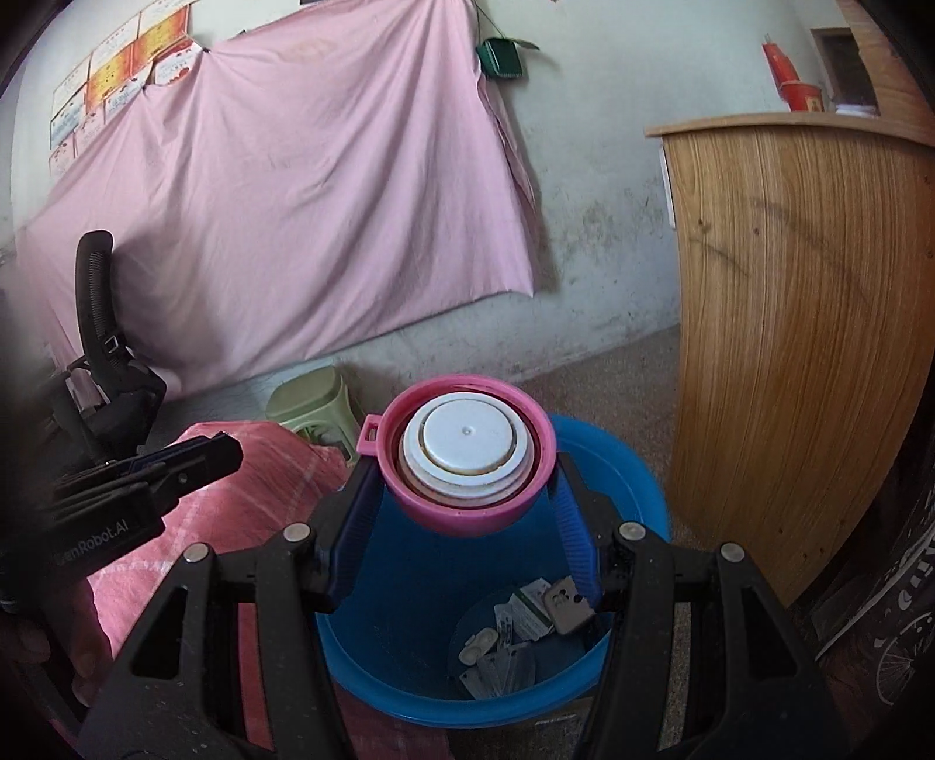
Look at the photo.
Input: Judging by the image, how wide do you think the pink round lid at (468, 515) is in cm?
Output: About 5.6 centimetres
